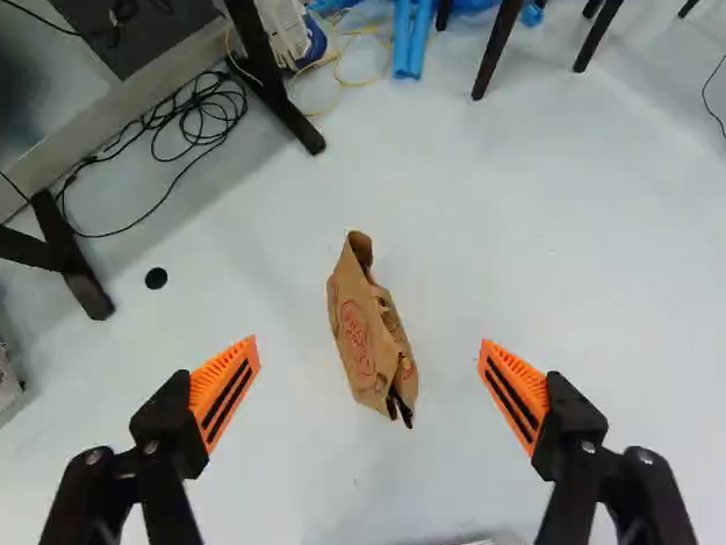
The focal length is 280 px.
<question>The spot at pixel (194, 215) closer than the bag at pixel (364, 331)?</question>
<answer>no</answer>
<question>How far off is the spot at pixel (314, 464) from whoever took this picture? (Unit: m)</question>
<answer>~0.725m</answer>
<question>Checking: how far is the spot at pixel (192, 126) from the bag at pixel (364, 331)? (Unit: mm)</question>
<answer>~1077mm</answer>
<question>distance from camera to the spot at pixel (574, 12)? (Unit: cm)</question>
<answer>~115.1cm</answer>
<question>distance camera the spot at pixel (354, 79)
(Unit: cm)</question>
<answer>~110.9cm</answer>
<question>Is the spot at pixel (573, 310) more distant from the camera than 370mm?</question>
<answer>yes</answer>
